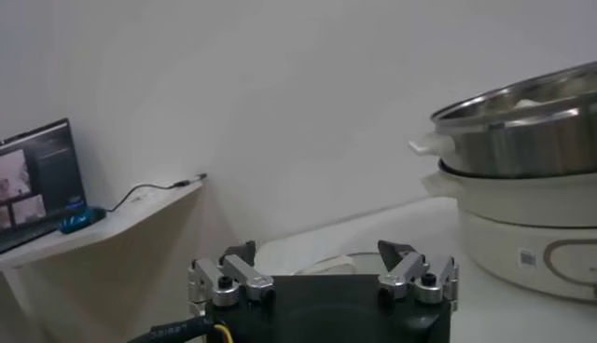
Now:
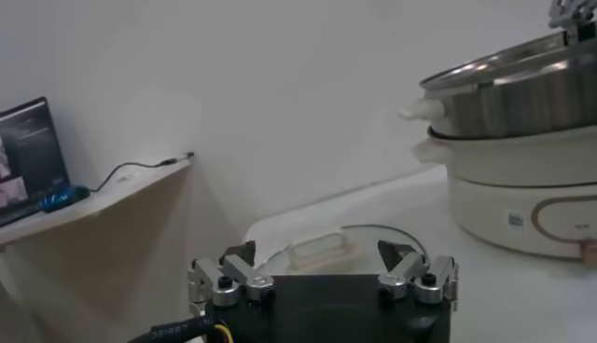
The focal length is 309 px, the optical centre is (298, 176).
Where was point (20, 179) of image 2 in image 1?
[39, 197]
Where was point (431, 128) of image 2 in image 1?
[442, 161]
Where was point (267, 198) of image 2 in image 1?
[277, 221]
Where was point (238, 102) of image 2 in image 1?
[251, 126]
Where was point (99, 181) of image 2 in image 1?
[115, 201]
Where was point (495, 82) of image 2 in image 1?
[506, 124]
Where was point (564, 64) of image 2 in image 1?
[575, 111]
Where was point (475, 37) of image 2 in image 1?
[485, 67]
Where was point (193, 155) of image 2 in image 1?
[205, 176]
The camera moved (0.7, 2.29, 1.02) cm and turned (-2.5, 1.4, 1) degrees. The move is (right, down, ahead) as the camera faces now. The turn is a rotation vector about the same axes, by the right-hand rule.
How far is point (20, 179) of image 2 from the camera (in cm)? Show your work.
Match in image 1: (39, 197)
Lens distortion: small
Without the rotation = (39, 197) rotated by (2.5, -1.4, -1) degrees = (27, 188)
Shift in y = 188 - 179 = 9 px, too small to triangulate
Depth by eye: about 75.5 cm
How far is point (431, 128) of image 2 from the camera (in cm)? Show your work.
Match in image 1: (442, 161)
Lens distortion: small
Without the rotation = (442, 161) rotated by (2.5, -1.4, -1) degrees = (433, 145)
Shift in y = 145 - 128 = 17 px
Pixels from centre = 145 - 176 = -31 px
Depth = (focal length * move down - pixels from centre * move ahead) / shift = (309 * 2.29 - (-31) * 1.02) / 17 = (707.61 - (-31.62)) / 17 = 739.23 / 17 = 43.5 cm
